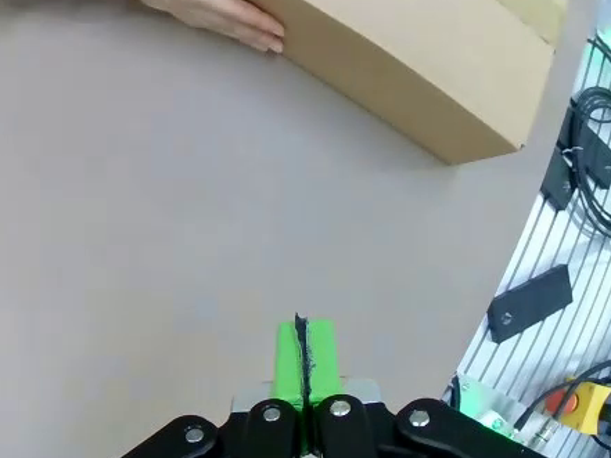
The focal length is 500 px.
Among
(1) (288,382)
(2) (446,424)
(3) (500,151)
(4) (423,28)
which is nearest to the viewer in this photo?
(2) (446,424)

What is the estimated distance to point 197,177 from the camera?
1.301ft

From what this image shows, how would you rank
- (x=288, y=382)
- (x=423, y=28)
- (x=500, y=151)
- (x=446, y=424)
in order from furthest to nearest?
(x=500, y=151) → (x=423, y=28) → (x=288, y=382) → (x=446, y=424)

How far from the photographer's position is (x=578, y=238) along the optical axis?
2.257ft

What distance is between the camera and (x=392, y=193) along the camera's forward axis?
44.3 cm

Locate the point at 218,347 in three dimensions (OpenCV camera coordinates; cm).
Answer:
(-7.1, 9.9, 40.2)

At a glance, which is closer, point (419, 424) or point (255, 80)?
point (419, 424)

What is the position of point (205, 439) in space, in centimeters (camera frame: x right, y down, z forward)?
(-2.0, 4.4, 9.7)

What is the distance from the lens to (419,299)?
0.45 meters

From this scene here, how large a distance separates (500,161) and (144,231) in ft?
1.13

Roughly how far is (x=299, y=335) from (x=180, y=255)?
272 mm

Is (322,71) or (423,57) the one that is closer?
(423,57)

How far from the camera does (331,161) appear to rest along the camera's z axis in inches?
16.81

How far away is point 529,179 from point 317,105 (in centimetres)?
23.8

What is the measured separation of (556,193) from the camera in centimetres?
65.8

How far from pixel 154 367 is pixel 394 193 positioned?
254 millimetres

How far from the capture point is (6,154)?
0.35m

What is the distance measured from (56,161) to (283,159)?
18.8 cm

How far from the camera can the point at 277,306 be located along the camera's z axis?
41.5 cm

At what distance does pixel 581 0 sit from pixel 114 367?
65.5 centimetres

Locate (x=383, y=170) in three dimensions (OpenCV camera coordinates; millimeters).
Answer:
(69, -51, 440)

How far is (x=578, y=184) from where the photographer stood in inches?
25.98

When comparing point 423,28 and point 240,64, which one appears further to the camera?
point 240,64
